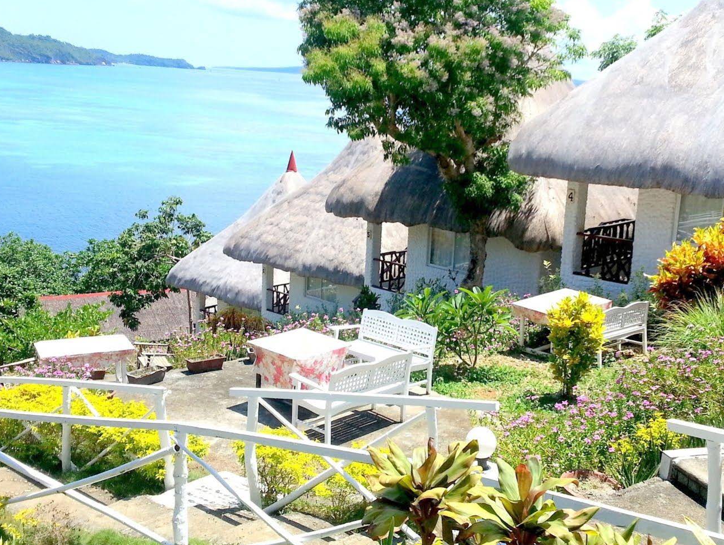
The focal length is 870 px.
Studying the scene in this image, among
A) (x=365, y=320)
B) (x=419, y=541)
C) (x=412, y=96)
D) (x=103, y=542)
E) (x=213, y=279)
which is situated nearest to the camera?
(x=419, y=541)

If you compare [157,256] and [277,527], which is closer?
[277,527]

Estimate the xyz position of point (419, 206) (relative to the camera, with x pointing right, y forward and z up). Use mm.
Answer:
(1020, 15319, 1176)

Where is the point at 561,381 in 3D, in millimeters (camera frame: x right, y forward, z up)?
(2078, 8943, -1140)

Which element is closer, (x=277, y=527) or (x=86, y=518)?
(x=277, y=527)

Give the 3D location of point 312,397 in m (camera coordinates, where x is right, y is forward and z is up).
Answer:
(-0.29, 5.20, -0.74)

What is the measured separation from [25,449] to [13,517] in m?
1.74

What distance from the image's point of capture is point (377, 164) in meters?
16.7

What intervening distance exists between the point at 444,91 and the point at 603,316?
594cm

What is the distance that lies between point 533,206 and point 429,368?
5.91 meters

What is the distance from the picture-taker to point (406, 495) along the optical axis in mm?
2844

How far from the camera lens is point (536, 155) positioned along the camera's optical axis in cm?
1246

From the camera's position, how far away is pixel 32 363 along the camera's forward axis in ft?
39.5

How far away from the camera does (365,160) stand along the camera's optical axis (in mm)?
18169

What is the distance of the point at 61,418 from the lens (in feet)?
17.7

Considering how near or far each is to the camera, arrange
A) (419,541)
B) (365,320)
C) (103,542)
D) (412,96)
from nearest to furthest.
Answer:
(419,541), (103,542), (365,320), (412,96)

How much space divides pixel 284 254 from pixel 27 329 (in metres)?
7.10

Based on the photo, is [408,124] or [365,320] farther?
[408,124]

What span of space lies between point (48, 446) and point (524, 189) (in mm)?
9308

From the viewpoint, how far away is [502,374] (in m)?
10.1

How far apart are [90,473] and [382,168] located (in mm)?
10720

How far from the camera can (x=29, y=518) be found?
5193 mm

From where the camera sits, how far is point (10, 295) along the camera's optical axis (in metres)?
18.6
